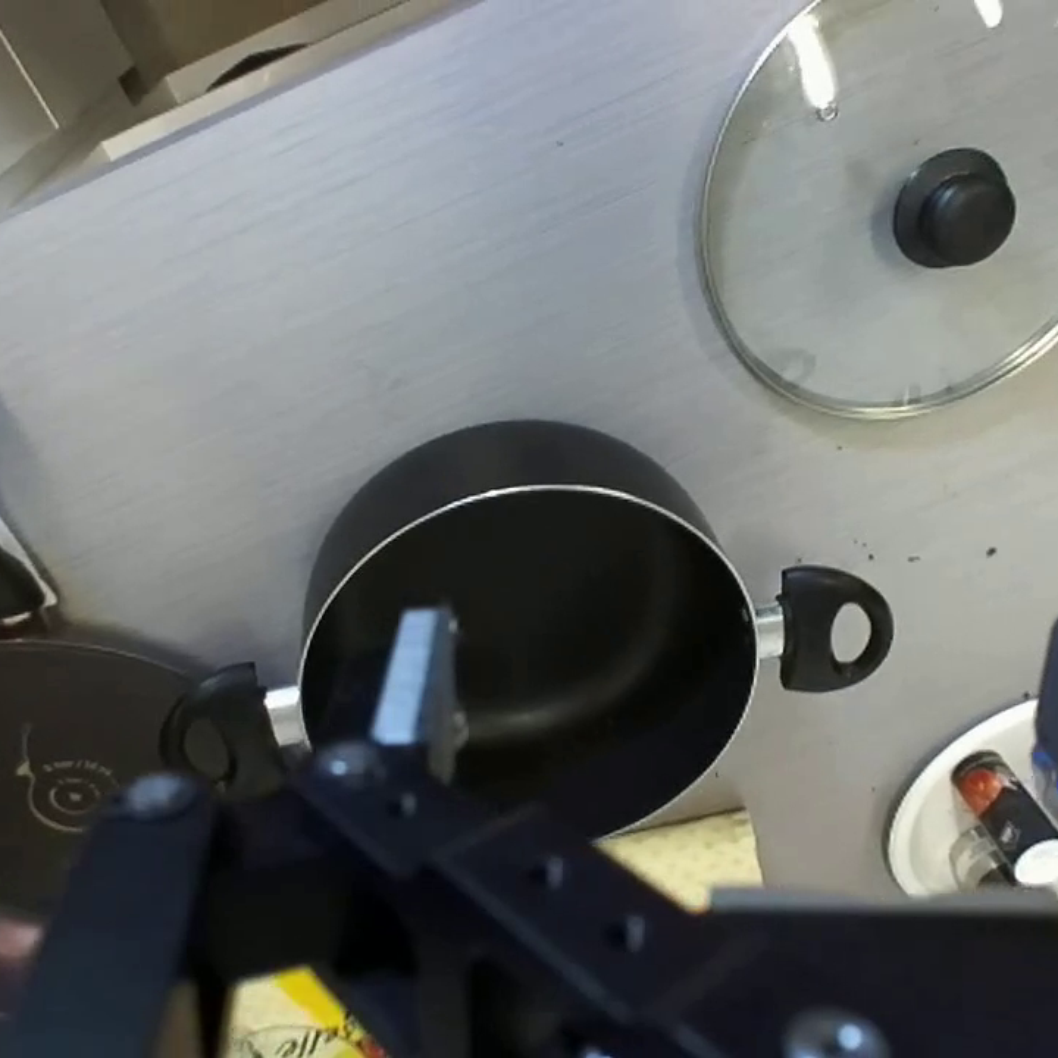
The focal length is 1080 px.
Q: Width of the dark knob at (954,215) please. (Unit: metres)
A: 0.059 m
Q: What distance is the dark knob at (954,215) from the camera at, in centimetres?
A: 54.6 cm
